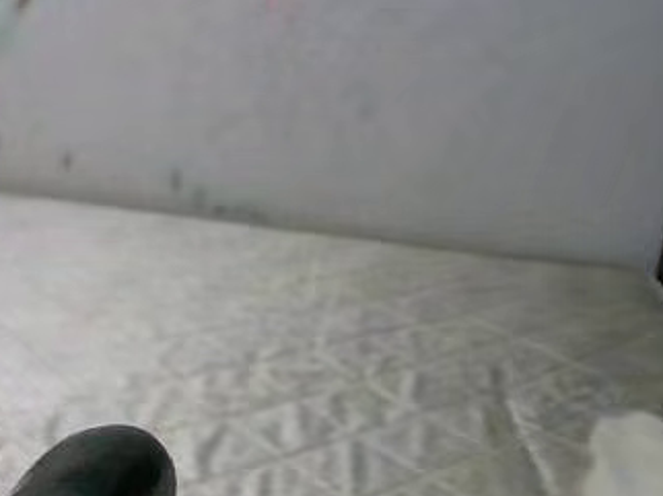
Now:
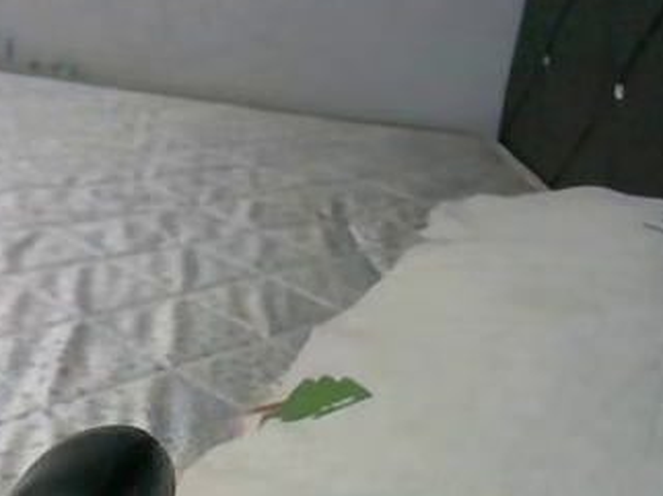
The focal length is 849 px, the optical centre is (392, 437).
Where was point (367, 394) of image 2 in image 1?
out of view
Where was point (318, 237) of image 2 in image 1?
[478, 421]
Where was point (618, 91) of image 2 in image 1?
out of view
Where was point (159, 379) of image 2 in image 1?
out of view
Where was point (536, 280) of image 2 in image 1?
out of view
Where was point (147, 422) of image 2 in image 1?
out of view
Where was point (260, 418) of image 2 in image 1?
out of view
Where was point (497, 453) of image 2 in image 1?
out of view
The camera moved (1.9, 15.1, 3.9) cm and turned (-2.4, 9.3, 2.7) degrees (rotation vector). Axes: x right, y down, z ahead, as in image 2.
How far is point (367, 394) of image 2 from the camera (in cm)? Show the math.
Same point in image 1: out of view, so can't triangulate
Depth ≈ 33.8 cm
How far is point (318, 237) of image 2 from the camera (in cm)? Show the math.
Same point in image 1: (478, 421)
Lens distortion: small
Without the rotation = (478, 421) rotated by (2.4, -9.3, -2.7) degrees = (338, 385)
Parallax in y = 385 − 237 = 148 px
Pixels from centre = 385 − 437 = -52 px
Depth = (focal length × move down − pixels from centre × move ahead) ÷ parallax = (849 × 15.1 − (-52) × 3.9) ÷ 148 = (12819.9 − (-202.8)) ÷ 148 = 13022.7 ÷ 148 = 88.0 cm
